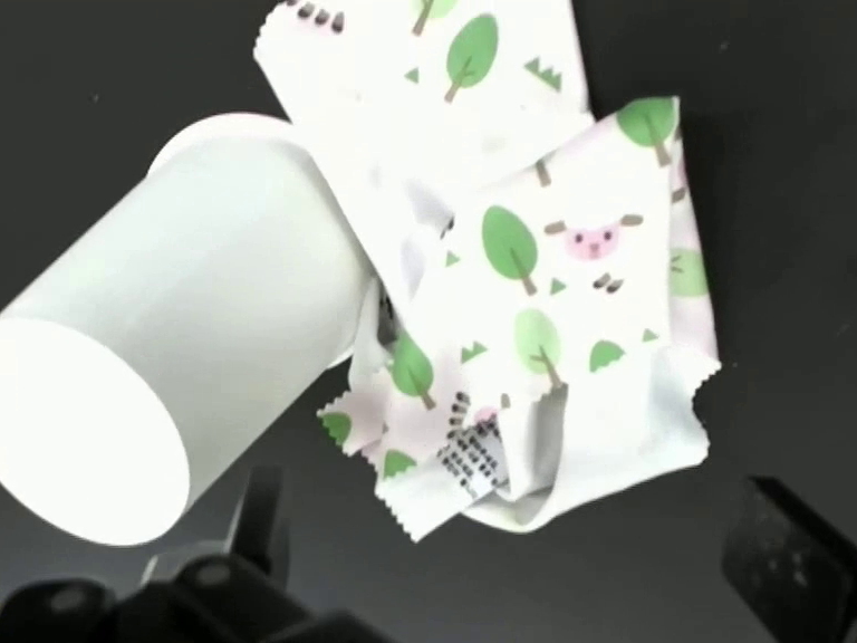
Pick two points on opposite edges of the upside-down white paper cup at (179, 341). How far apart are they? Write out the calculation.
Real span ~ 6.9 cm
Opposite edges: (79, 238), (265, 429)
Span in the image = sqrt((265 - 79)**2 + (429 - 238)**2) = 267 px
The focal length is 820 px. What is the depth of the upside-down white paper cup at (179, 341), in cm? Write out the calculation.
Distance from the camera = focal length * real span / span in the image = 820 * 6.9 / 267 = 21.2 cm
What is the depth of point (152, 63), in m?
0.251
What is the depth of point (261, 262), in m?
0.225
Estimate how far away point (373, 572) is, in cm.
34.0
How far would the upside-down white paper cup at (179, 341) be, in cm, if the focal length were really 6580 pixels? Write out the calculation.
Distance from the camera = focal length * real span / span in the image = 6580 * 6.9 / 267 = 170.0 cm
